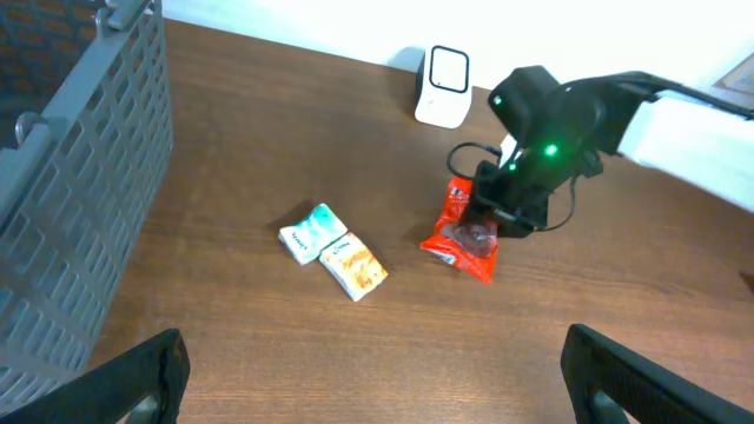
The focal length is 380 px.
Input: Would a computed width ratio of the yellow chip bag at 346,258 over the white barcode scanner above one be a mistake?
A. yes
B. no
Output: A
Input: Suppose the white barcode scanner and the yellow chip bag at 346,258 traded containers that were each made to measure. Which would end up not fitting, the yellow chip bag at 346,258 or the white barcode scanner?
A. the white barcode scanner
B. the yellow chip bag
Output: A
